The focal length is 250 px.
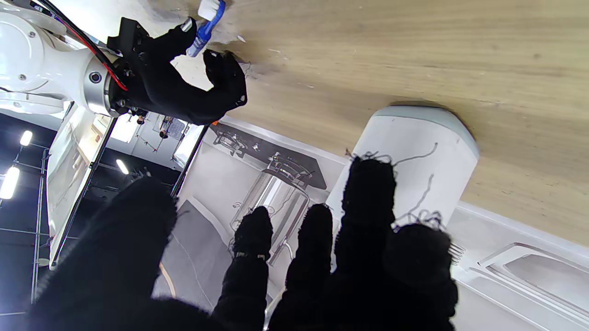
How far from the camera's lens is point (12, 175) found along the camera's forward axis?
3.81 meters

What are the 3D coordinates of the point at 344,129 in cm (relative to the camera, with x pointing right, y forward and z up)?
(8.7, 39.1, 7.0)

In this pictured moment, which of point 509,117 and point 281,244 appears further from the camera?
point 281,244

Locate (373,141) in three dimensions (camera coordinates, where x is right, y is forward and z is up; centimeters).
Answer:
(7.3, 21.5, 2.8)

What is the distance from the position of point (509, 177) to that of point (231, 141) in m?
0.91

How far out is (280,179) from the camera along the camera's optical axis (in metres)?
0.80

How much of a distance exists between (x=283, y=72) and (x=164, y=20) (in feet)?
0.58

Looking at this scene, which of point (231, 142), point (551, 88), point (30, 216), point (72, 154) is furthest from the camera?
point (30, 216)

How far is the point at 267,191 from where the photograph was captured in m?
0.82

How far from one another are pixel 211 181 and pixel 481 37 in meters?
1.02

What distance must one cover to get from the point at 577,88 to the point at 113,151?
18.853 feet

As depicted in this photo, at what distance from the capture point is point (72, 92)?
275 millimetres

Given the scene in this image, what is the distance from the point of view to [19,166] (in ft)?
12.86

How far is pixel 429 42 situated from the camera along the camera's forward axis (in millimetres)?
136

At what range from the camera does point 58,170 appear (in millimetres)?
1811

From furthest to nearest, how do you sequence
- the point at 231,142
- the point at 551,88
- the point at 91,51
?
1. the point at 231,142
2. the point at 91,51
3. the point at 551,88

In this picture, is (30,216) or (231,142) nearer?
(231,142)

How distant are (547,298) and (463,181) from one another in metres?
0.37

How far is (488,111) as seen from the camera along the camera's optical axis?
6.60 inches

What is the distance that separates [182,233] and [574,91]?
1162 millimetres

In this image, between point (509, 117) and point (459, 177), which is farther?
point (459, 177)

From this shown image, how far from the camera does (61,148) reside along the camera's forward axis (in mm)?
1942

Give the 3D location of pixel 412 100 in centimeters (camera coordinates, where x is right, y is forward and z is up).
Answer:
(10.1, 20.4, 6.1)
